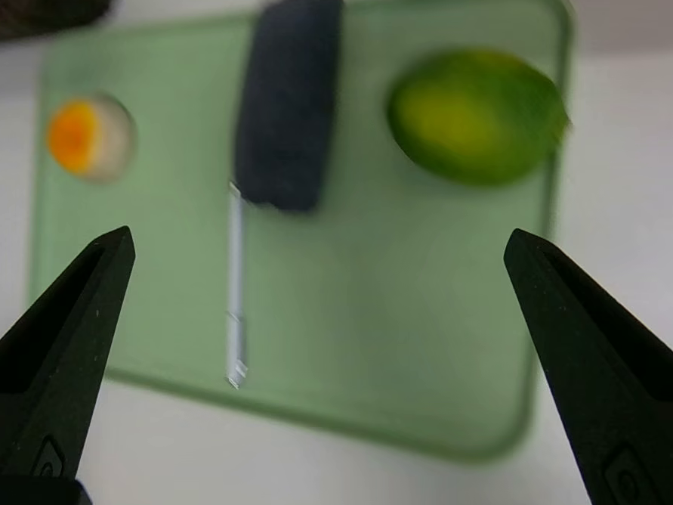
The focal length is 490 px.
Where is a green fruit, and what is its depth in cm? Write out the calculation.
Pixel: (477, 113)
Endpoints: (394, 85), (557, 145)
Size in the image = √((557 - 394)² + (145 - 85)²) = 174 px
Actual size ≈ 8.2 cm
Depth = focal length × actual size / size in the image = 490 × 8.2 / 174 = 23.1 cm
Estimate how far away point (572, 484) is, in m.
0.266
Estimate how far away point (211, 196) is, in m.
0.352
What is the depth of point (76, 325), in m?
0.092
